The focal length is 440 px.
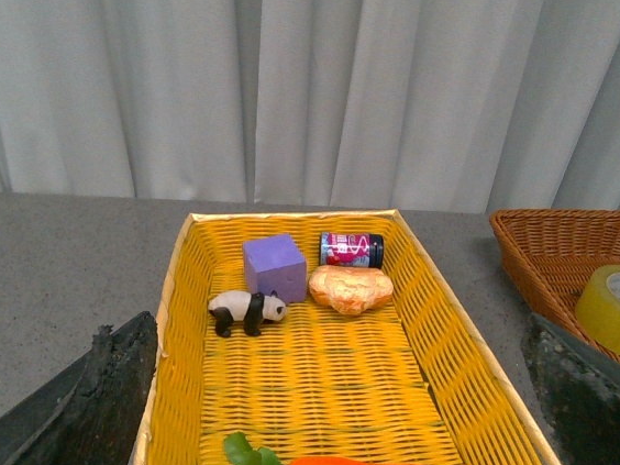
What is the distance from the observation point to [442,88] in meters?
0.641

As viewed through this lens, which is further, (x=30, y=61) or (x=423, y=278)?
(x=30, y=61)

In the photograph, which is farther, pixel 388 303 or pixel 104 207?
pixel 104 207

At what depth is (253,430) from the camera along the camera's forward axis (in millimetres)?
367

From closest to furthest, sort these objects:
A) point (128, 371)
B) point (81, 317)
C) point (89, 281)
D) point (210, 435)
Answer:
point (128, 371) < point (210, 435) < point (81, 317) < point (89, 281)

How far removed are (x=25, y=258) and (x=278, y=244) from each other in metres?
0.343

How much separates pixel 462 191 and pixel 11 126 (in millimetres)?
709

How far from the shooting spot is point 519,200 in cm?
75.5

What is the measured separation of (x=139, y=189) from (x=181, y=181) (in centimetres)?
7.6

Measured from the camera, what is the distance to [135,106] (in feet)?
2.146

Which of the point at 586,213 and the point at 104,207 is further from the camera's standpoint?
the point at 104,207

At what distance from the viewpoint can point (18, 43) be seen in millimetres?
583

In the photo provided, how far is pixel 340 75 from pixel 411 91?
4.25 inches

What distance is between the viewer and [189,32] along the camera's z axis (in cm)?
57.9

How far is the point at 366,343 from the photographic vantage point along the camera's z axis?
1.516 feet

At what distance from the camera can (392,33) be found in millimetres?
583

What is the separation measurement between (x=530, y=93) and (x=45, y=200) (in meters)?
0.773

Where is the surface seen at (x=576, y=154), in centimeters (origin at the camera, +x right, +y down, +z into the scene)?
(42.6, -12.4, 71.5)

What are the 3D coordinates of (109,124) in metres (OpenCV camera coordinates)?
(-0.300, -0.161, 0.649)

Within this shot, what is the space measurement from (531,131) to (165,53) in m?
0.560

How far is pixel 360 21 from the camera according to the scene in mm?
575

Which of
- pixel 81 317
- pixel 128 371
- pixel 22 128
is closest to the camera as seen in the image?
pixel 128 371

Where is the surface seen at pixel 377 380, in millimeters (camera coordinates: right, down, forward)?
(65, 143, 420)
